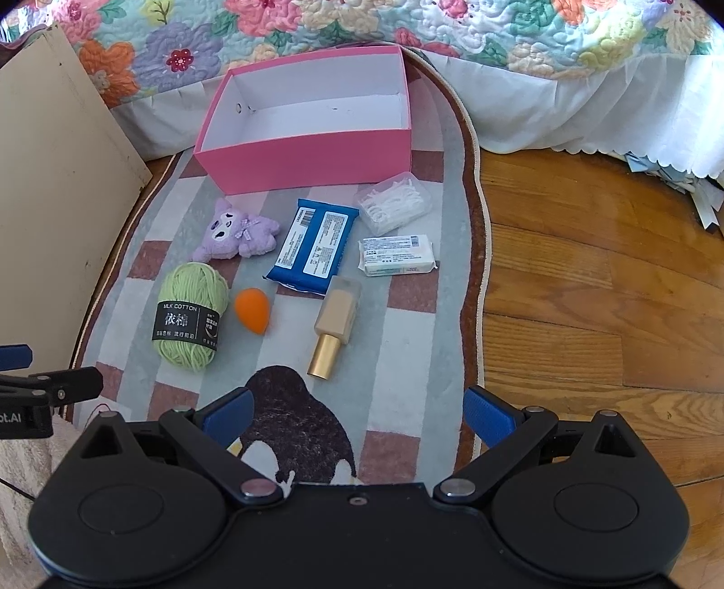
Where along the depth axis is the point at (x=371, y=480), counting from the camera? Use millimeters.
Maybe 299 mm.

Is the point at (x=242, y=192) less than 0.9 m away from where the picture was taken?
yes

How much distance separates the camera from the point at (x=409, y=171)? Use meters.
About 0.419 m from the camera.

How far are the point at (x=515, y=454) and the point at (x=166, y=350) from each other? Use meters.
Around 0.341 m.

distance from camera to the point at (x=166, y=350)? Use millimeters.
Its depth is about 309 mm.

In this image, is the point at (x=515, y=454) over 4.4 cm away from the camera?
yes

